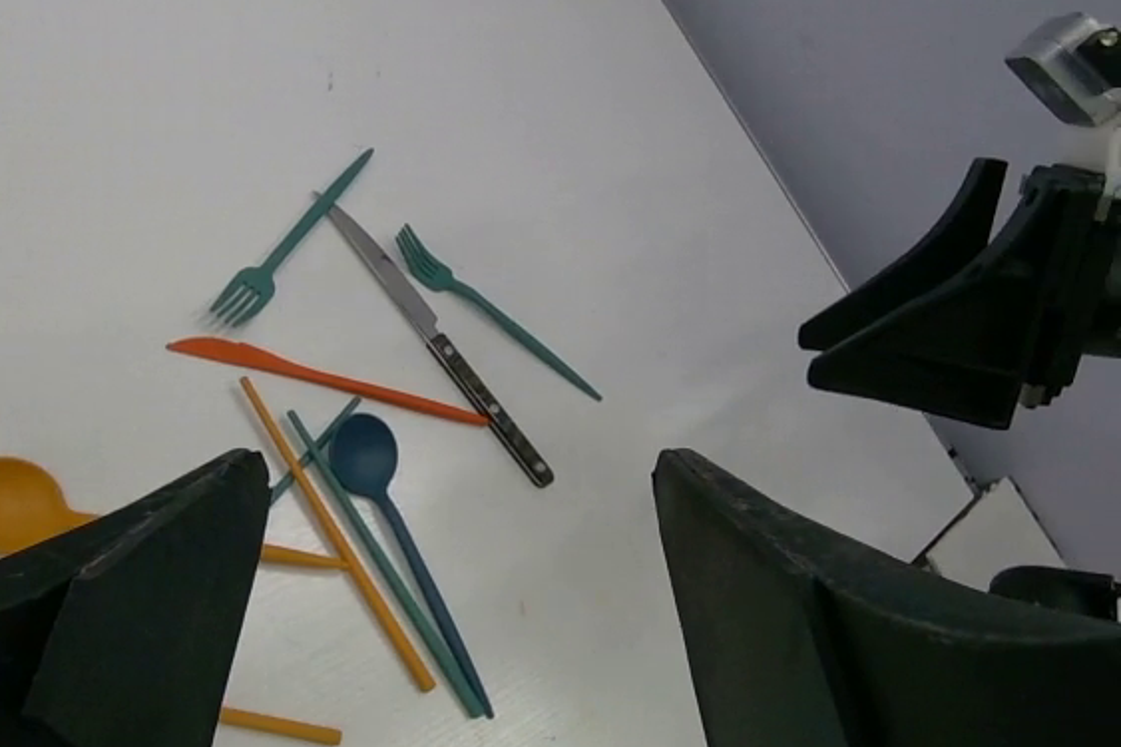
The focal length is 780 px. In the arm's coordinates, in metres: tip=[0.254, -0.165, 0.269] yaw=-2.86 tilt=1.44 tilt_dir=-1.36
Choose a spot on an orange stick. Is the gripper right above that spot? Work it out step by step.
Orange stick: at (345, 550)
Spot straight below the gripper: (203, 673)
Offset right in the picture ≈ 0.059 m
Offset up in the picture ≈ 0.063 m
Picture right, in the arm's axes = (cos(yaw), sin(yaw)) = (cos(-2.86), sin(-2.86)) = (-0.961, -0.278)
Picture up, in the arm's axes = (-sin(yaw), cos(yaw)) = (0.278, -0.961)
Move = offset right × picture right + offset up × picture up = 0.059 × (-0.961, -0.278) + 0.063 × (0.278, -0.961) = (-0.039, -0.077) m
New position = tip + move = (0.254, -0.165) + (-0.039, -0.077) = (0.215, -0.242) m
Length of the move = √((-0.039)² + (-0.077)²) = 0.086 m
Lined up (within 0.02 m)? 0.086 ≥ 0.02, so no
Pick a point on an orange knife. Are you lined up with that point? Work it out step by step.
Orange knife: at (212, 347)
Spot straight below the gripper: (203, 673)
Offset right in the picture ≈ -0.025 m
Offset up in the picture ≈ 0.161 m
Picture right, in the arm's axes = (cos(yaw), sin(yaw)) = (cos(-2.86), sin(-2.86)) = (-0.961, -0.278)
Picture up, in the arm's axes = (-sin(yaw), cos(yaw)) = (0.278, -0.961)
Move = offset right × picture right + offset up × picture up = -0.025 × (-0.961, -0.278) + 0.161 × (0.278, -0.961) = (0.069, -0.148) m
New position = tip + move = (0.254, -0.165) + (0.069, -0.148) = (0.323, -0.313) m
Length of the move = √(0.069² + (-0.148)²) = 0.163 m
Lined up (within 0.02 m)? 0.163 ≥ 0.02, so no
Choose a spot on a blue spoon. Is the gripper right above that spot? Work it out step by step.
Blue spoon: at (361, 451)
Spot straight below the gripper: (203, 673)
Offset right in the picture ≈ 0.060 m
Offset up in the picture ≈ 0.117 m
Picture right, in the arm's axes = (cos(yaw), sin(yaw)) = (cos(-2.86), sin(-2.86)) = (-0.961, -0.278)
Picture up, in the arm's axes = (-sin(yaw), cos(yaw)) = (0.278, -0.961)
Move = offset right × picture right + offset up × picture up = 0.060 × (-0.961, -0.278) + 0.117 × (0.278, -0.961) = (-0.025, -0.129) m
New position = tip + move = (0.254, -0.165) + (-0.025, -0.129) = (0.229, -0.294) m
Length of the move = √((-0.025)² + (-0.129)²) = 0.131 m
Lined up (within 0.02 m)? 0.131 ≥ 0.02, so no
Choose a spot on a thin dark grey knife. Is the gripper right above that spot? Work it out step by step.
Thin dark grey knife: at (401, 291)
Spot straight below the gripper: (203, 673)
Offset right in the picture ≈ 0.079 m
Offset up in the picture ≈ 0.233 m
Picture right, in the arm's axes = (cos(yaw), sin(yaw)) = (cos(-2.86), sin(-2.86)) = (-0.961, -0.278)
Picture up, in the arm's axes = (-sin(yaw), cos(yaw)) = (0.278, -0.961)
Move = offset right × picture right + offset up × picture up = 0.079 × (-0.961, -0.278) + 0.233 × (0.278, -0.961) = (-0.011, -0.246) m
New position = tip + move = (0.254, -0.165) + (-0.011, -0.246) = (0.243, -0.411) m
Length of the move = √((-0.011)² + (-0.246)²) = 0.246 m
Lined up (within 0.02 m)? 0.246 ≥ 0.02, so no
